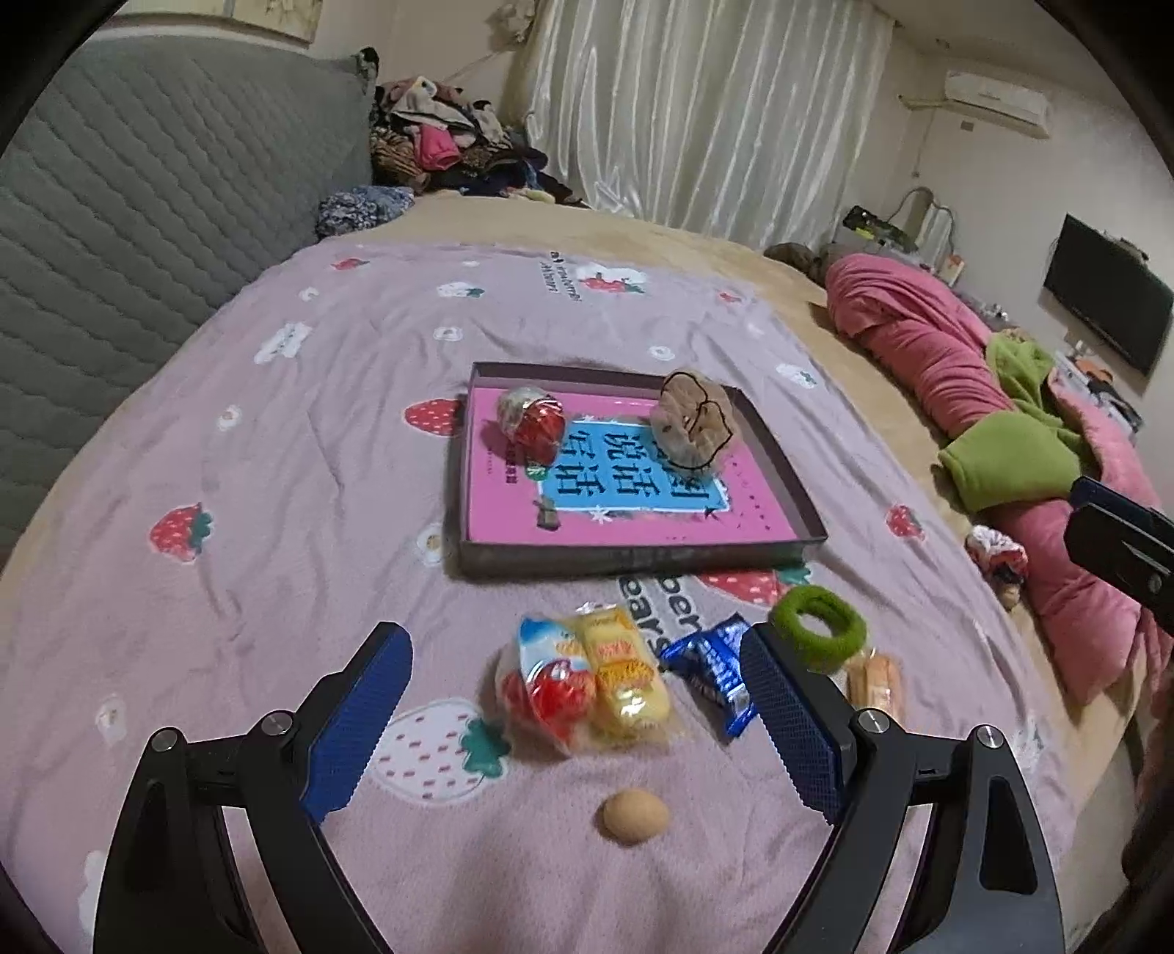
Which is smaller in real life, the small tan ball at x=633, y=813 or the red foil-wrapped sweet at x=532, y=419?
small tan ball
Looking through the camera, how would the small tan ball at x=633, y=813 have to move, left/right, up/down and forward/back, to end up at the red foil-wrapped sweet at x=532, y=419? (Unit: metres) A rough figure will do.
left 0.07; up 0.23; forward 0.18
